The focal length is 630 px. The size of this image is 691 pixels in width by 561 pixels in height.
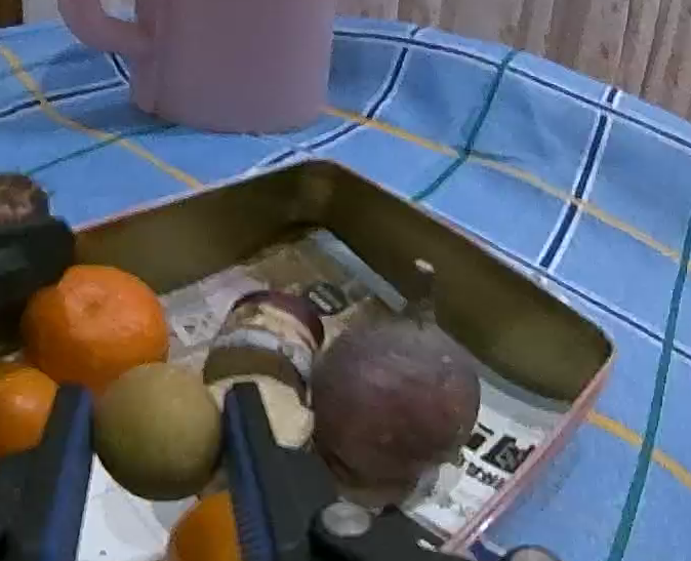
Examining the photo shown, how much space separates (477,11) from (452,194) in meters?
0.99

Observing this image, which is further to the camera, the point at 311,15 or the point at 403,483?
the point at 311,15

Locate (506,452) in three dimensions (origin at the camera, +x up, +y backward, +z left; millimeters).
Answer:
(-57, -204, -57)

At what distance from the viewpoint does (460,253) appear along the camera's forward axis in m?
0.23

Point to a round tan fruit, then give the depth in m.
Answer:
[158,450], 0.102 m

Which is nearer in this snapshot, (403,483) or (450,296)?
(403,483)

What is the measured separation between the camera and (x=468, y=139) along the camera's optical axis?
402 millimetres

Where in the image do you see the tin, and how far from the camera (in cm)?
(498,306), 22.9 cm

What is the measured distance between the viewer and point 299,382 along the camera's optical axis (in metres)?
0.18

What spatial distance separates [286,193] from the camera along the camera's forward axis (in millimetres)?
260

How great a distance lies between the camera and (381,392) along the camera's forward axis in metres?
0.17

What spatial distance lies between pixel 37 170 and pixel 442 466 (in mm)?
243

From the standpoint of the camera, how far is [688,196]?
0.35 meters

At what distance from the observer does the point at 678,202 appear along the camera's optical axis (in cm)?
35.1

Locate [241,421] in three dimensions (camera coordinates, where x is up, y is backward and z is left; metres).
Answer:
(-0.024, -0.106, 0.017)

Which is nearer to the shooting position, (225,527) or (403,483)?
(225,527)

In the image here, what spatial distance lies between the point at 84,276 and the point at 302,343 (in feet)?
0.23

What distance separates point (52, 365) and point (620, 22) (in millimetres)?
1423

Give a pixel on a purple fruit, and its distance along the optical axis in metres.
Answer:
[397, 406], 0.168 metres

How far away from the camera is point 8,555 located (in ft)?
0.22
